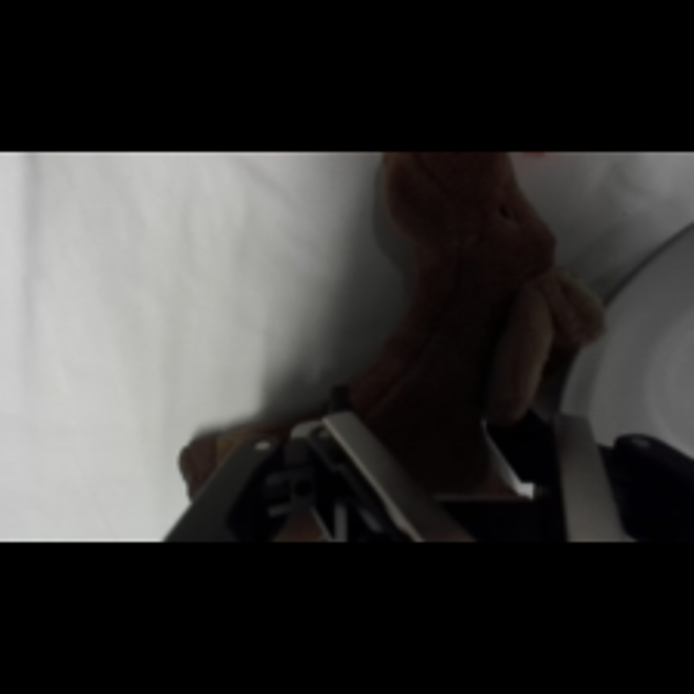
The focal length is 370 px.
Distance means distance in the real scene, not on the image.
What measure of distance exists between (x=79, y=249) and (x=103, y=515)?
0.416 feet

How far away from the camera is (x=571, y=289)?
12.7 cm

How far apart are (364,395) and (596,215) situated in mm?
126

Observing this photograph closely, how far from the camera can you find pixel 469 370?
13.2 centimetres

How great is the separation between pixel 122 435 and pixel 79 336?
0.049 metres

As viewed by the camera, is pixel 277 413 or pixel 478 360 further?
pixel 277 413

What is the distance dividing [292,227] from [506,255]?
8.6 centimetres

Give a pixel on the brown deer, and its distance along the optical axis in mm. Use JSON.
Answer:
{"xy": [466, 326], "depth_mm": 130}

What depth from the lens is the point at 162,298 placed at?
0.164m

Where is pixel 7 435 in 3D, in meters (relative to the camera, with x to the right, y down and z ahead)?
(-0.158, 0.039, 0.174)

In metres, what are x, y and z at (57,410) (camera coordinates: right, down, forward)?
(-0.134, 0.027, 0.173)

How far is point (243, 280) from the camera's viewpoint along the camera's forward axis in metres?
0.163

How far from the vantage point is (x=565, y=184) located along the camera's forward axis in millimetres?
157

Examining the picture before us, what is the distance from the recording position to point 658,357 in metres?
0.164

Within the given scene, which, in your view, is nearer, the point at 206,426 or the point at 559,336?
the point at 559,336

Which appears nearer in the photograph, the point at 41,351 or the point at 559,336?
the point at 559,336

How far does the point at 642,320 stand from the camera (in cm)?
16.2

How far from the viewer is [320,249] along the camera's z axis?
0.161 meters
